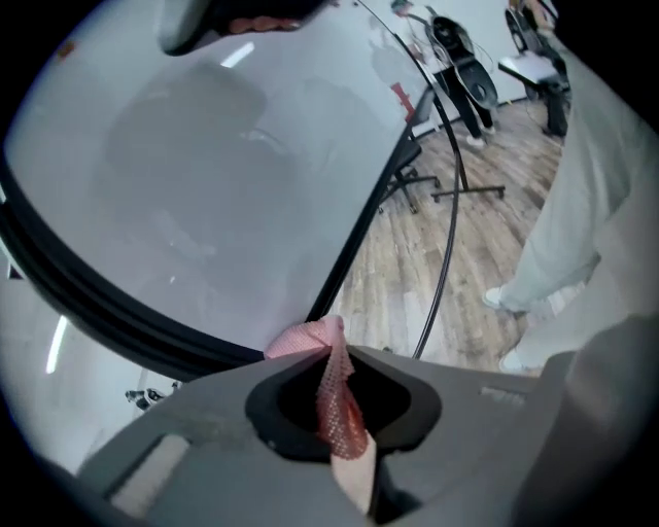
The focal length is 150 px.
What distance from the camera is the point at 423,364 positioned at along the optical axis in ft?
0.21

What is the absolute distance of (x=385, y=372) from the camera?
2.52 inches

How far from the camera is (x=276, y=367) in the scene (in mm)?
67

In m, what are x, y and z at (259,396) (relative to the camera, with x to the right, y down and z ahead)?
(-0.027, 0.047, 0.044)

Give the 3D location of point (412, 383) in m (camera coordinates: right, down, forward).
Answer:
(0.033, 0.048, 0.051)

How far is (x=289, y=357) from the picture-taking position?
3.26 inches

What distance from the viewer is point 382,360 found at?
0.08 metres

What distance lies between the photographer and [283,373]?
6.3 centimetres

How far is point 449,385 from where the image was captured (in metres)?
0.04

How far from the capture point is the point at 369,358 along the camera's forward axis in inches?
3.17

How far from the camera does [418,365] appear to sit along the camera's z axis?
65mm

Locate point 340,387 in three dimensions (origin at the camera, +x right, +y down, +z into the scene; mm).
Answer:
(4, 69, 77)
